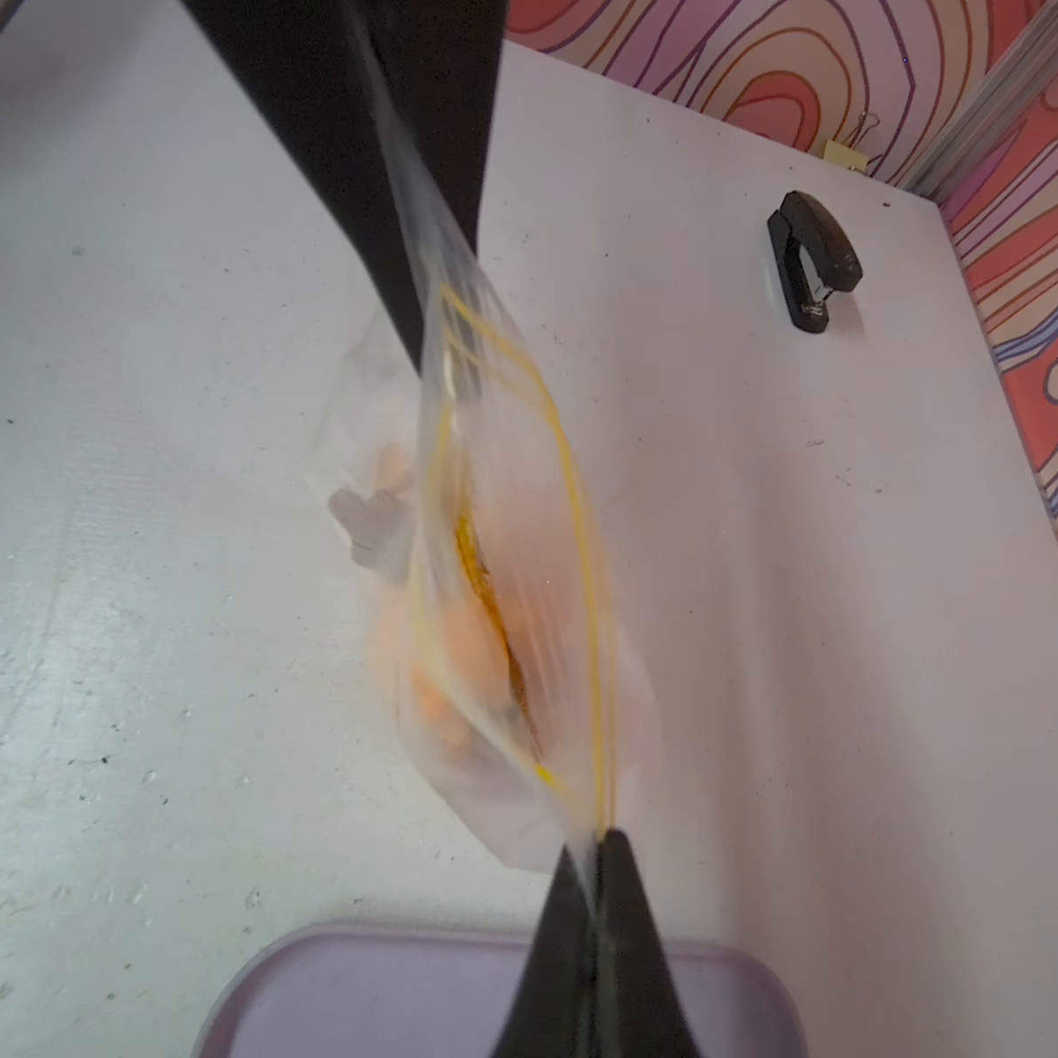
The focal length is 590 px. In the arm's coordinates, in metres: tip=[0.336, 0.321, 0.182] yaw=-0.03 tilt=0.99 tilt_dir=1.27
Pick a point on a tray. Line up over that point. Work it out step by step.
Tray: pixel (425, 997)
Spot straight below the gripper: (608, 866)
Gap right in the image ≈ -0.003 m
Gap up in the image ≈ -0.041 m
Image right, in the arm's axes = (cos(yaw), sin(yaw)) = (cos(-0.03), sin(-0.03)) = (1.000, -0.030)
Image up, in the arm's axes = (-sin(yaw), cos(yaw)) = (0.030, 1.000)
Move = gap right × image right + gap up × image up = -0.003 × (1.000, -0.030) + (-0.041) × (0.030, 1.000) = (-0.004, -0.041) m
New position = tip + move = (0.336, 0.321) + (-0.004, -0.041) = (0.332, 0.280) m
Distance to move = √((-0.004)² + (-0.041)²) = 0.041 m
Lined up already (within 0.02 m)? 0.041 ≥ 0.02, so no
